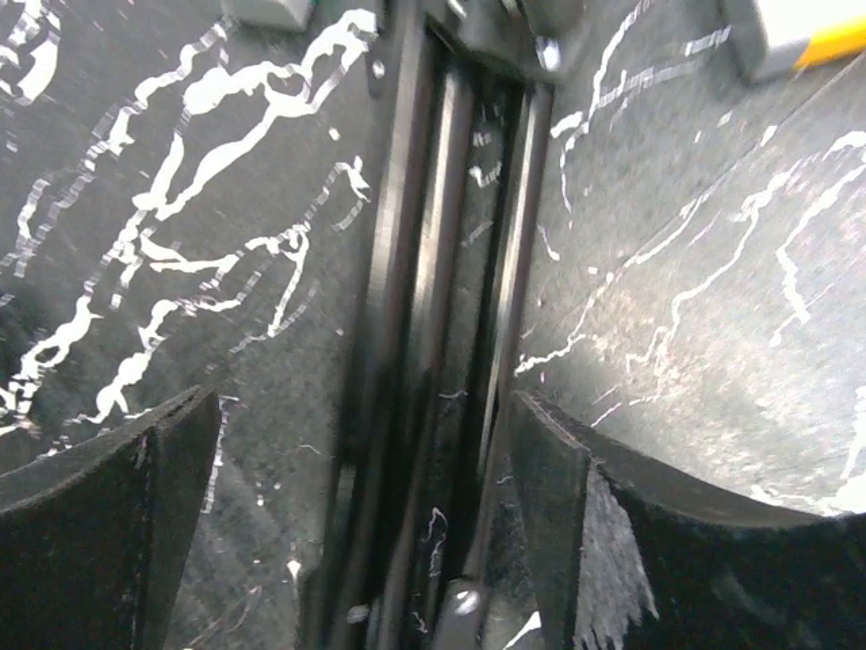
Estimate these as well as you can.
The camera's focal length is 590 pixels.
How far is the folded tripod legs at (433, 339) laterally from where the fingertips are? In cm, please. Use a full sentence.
Lining my fingers up with the folded tripod legs at (433, 339) takes a sideways move of 2.1 centimeters right.
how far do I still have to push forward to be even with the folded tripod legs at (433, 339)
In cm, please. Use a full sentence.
Along the gripper's pointing direction, the folded tripod legs at (433, 339) lies ahead of the fingertips by 3.2 centimeters.
